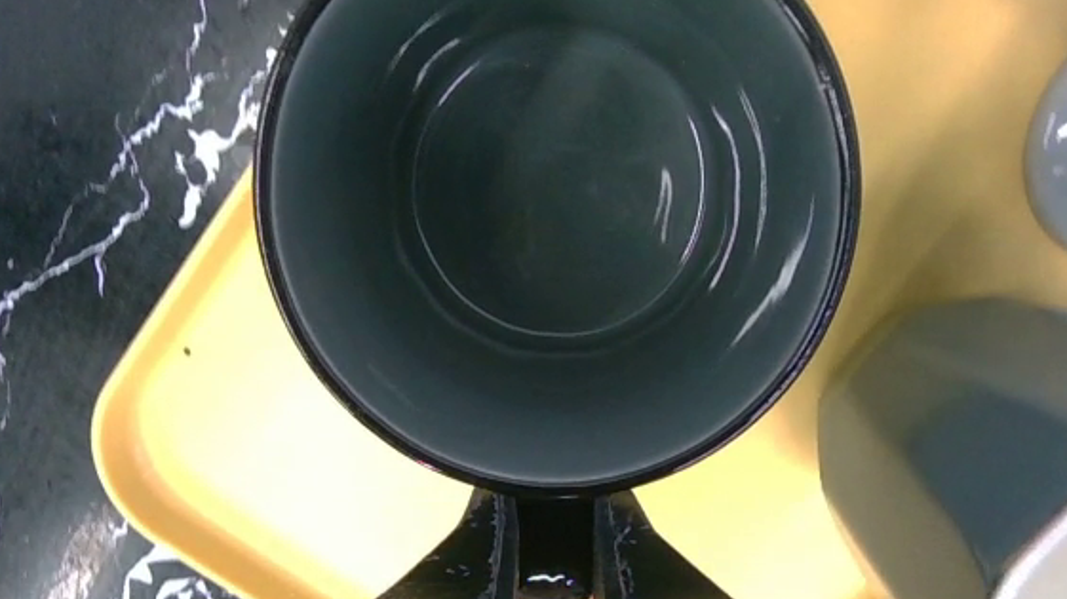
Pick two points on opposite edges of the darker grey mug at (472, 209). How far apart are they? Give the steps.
True size ≈ 9.0 cm
Edge pixels: (257, 209), (856, 209)
Size in the image = 856 − 257 = 599 px
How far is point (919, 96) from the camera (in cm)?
18.7
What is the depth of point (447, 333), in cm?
13.8
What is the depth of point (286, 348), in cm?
20.8
